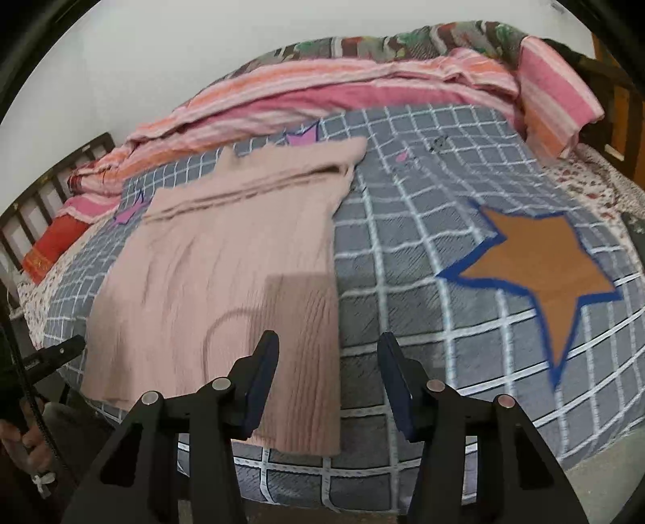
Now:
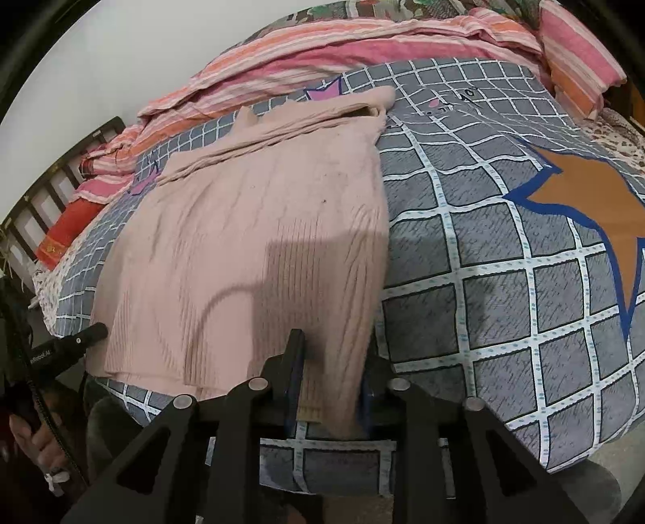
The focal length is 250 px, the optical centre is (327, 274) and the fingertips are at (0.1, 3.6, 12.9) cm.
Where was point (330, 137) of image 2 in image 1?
[300, 197]
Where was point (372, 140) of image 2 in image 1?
[333, 208]
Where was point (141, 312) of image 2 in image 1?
[134, 353]
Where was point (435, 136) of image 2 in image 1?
[391, 204]
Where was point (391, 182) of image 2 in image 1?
[341, 260]
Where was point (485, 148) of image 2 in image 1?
[433, 220]
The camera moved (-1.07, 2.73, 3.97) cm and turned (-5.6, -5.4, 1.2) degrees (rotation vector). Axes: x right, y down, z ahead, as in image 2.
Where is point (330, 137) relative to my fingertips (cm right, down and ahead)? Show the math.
Match in image 1: (300, 197)
Lens distortion: too large to triangulate
Depth by eye ≈ 21.5 cm
Right of the camera ≈ 0.3 cm
Down from the camera ≈ -13.3 cm
From the fingertips = (right, down, depth) - fingertips = (0.3, -13.3, 21.5) - (0.1, 3.6, 12.9) = (0.2, -16.9, 8.6) cm
Would closing now pinch that exact spot? no
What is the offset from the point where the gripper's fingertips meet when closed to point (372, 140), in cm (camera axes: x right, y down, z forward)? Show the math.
Match in image 1: (333, 208)
Lens distortion: too large to triangulate
Depth by eye ≈ 18.1 cm
Right of the camera ≈ 3.7 cm
Down from the camera ≈ -11.0 cm
From the fingertips = (right, down, depth) - fingertips = (3.7, -11.0, 18.1) - (0.1, 3.6, 12.9) = (3.6, -14.6, 5.2) cm
Would closing now pinch that exact spot? no
